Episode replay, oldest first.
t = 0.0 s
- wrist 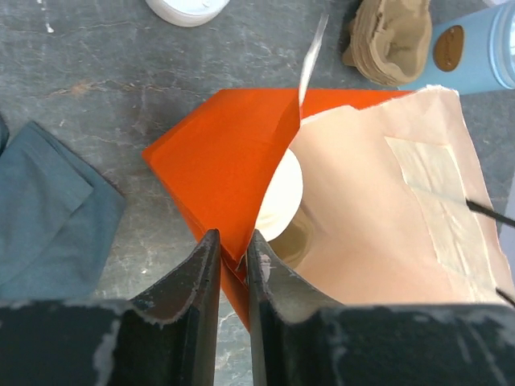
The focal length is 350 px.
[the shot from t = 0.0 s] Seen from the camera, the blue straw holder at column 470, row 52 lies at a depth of 44.4 centimeters.
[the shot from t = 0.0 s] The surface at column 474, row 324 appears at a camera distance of 3.3 centimeters.
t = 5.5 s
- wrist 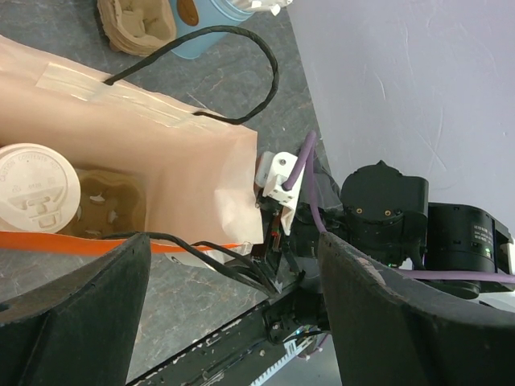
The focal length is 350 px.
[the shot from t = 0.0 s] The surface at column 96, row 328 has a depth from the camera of 3.1 centimeters.
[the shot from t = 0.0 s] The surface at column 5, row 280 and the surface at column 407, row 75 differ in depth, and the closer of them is the surface at column 5, row 280.
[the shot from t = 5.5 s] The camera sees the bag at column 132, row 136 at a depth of 34.3 centimeters.
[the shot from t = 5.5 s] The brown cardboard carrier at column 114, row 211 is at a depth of 46.8 centimeters.
